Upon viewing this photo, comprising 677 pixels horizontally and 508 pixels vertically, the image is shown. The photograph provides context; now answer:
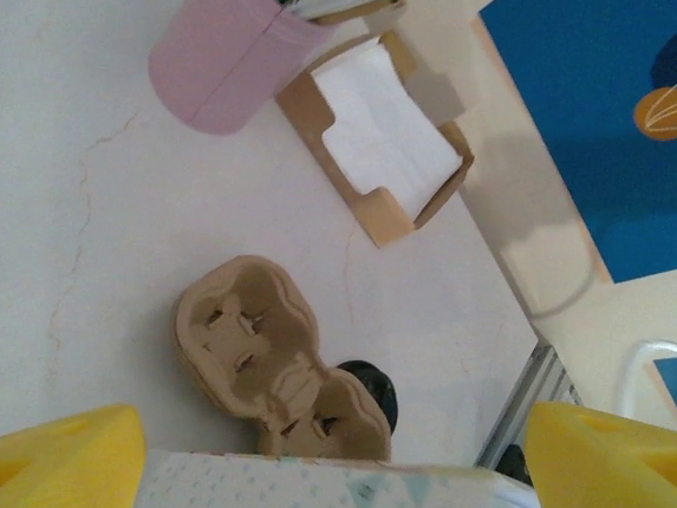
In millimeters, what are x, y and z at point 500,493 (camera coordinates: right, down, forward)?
(44, 65, 127)

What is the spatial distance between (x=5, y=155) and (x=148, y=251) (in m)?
0.114

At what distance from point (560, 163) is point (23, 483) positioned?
686mm

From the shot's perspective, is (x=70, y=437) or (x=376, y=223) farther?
(x=376, y=223)

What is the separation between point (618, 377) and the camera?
70.3cm

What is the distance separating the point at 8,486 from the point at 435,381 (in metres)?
0.510

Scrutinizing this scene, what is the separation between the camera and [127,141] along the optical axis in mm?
373

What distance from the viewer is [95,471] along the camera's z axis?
0.075 m

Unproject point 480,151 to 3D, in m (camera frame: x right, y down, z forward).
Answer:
(0.210, -0.152, 0.694)

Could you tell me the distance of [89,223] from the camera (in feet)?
1.097

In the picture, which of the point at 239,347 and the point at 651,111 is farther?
the point at 651,111

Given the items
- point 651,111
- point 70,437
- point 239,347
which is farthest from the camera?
point 651,111

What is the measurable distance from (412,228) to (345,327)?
0.422 ft

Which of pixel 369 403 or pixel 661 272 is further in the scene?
pixel 661 272

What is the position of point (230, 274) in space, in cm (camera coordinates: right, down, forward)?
(-7.8, 1.5, 33.3)

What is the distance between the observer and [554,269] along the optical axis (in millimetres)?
697

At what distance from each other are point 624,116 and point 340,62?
353mm

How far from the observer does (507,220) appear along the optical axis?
70.9 centimetres

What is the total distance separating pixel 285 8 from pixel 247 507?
293 mm

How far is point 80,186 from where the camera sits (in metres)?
0.338

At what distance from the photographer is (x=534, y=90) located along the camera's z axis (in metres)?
0.619

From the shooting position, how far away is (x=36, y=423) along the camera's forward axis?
27.8 cm

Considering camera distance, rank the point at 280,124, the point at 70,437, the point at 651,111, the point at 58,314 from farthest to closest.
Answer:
the point at 651,111 > the point at 280,124 > the point at 58,314 > the point at 70,437
